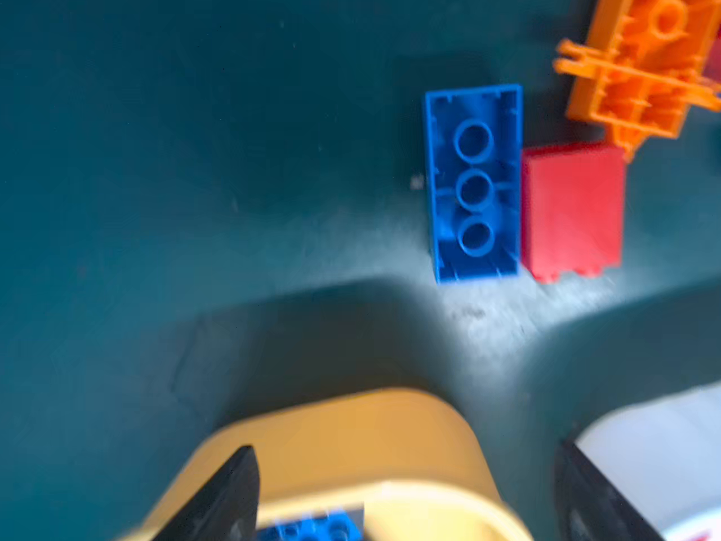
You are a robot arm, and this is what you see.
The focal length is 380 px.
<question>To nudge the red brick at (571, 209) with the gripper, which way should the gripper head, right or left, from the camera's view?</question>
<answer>right</answer>
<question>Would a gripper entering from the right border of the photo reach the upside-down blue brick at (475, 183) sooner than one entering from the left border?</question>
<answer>yes</answer>
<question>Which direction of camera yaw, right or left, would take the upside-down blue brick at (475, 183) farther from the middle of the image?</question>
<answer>left</answer>
